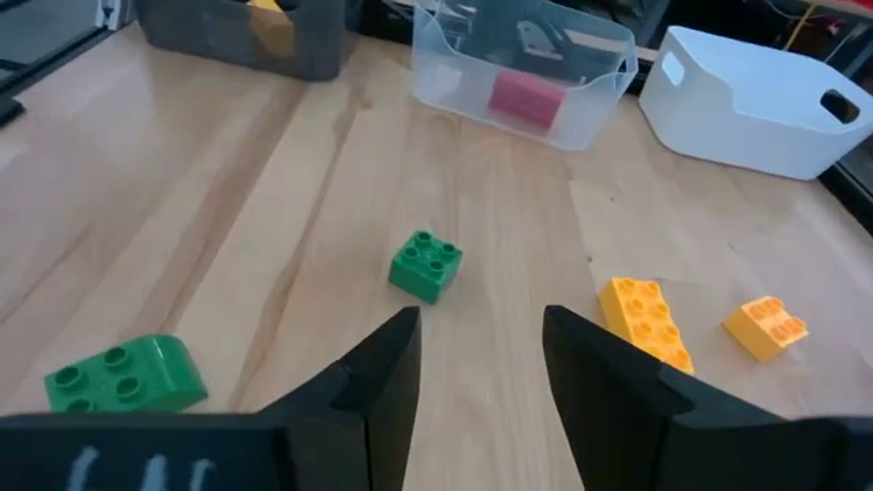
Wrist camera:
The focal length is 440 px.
On which side of the yellow single-stud block at (765, 328) do the gripper's jaws appear in the photo, left or right?

Left

If the yellow single-stud block at (765, 328) were picked up and set down at the green brick at (141, 377), which way would it have moved across the image: left or right?

Left

Is the green brick at (141, 377) a place that the yellow single-stud block at (765, 328) reaches by moving closer to the camera or farther from the camera?

Closer

